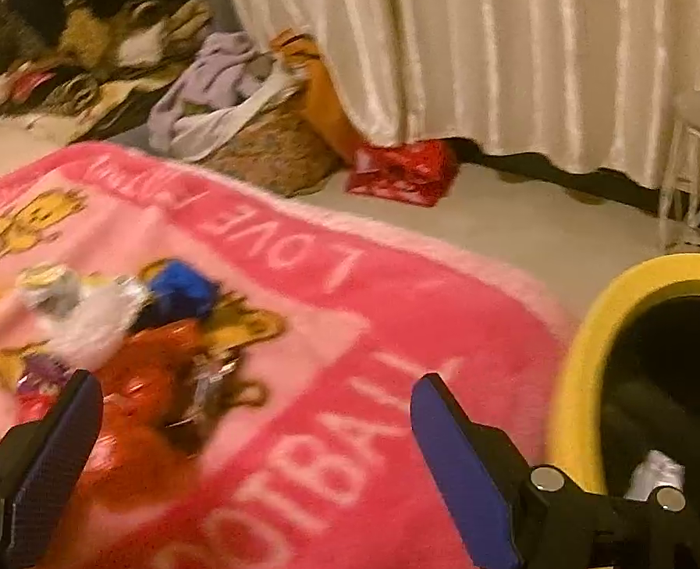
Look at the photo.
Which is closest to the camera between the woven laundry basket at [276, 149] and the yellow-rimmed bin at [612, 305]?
yellow-rimmed bin
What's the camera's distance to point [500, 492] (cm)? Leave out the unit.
8.0
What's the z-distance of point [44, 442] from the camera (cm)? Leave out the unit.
7.8
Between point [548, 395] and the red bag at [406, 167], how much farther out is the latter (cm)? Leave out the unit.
117.8
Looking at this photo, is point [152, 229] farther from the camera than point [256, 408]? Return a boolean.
true
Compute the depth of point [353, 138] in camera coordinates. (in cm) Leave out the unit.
150.8
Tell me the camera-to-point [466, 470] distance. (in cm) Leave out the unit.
9.2
